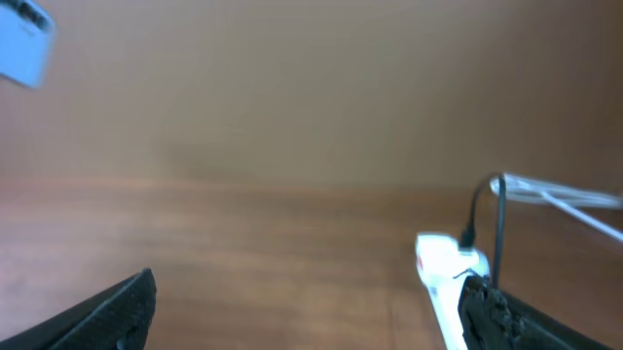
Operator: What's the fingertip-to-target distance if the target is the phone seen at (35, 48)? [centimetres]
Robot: 37.8 cm in a straight line.
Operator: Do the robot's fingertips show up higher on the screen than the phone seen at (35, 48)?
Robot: No.
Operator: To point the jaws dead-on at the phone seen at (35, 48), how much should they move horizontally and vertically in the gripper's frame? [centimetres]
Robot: It's 27.0 cm left and 5.6 cm up in the gripper's frame.
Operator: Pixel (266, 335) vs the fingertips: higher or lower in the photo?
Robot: In the photo, pixel (266, 335) appears lower than the fingertips.
